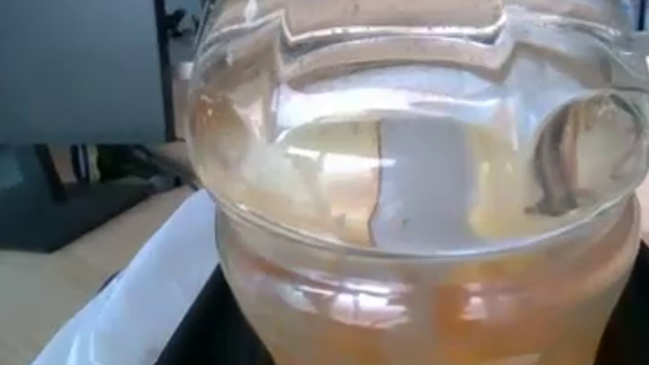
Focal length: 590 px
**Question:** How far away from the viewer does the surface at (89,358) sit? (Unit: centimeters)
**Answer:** It's about 36.5 centimeters away.

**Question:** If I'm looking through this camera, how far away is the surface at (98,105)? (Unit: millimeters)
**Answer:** It's about 686 millimeters away.

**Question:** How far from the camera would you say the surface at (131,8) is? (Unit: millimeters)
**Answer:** The depth is 640 millimeters.

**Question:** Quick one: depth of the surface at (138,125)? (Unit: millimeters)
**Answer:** I'd estimate 662 millimeters.

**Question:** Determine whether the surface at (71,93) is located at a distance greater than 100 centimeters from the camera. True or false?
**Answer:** False.

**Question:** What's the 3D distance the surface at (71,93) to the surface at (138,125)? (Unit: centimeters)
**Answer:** They're about 10.1 centimeters apart.

